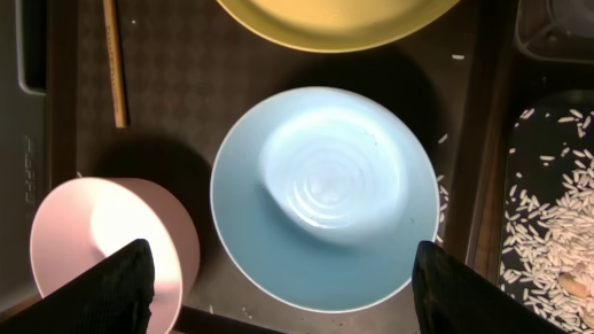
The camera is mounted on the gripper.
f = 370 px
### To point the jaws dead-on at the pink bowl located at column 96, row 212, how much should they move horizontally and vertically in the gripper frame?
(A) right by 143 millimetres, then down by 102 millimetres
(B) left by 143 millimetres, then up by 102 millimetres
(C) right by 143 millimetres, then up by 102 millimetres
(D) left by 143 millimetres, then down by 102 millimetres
D

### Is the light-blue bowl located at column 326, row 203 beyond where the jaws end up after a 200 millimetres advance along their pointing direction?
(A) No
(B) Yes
A

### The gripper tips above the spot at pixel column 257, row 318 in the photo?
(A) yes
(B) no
A

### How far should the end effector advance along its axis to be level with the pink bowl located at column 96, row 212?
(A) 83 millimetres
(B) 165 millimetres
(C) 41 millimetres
B

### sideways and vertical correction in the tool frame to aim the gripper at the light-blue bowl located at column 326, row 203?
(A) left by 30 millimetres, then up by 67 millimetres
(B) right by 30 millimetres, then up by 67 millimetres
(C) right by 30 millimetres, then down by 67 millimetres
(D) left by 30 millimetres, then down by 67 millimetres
C

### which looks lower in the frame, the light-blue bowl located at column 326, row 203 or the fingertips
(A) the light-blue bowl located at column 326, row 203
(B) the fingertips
B

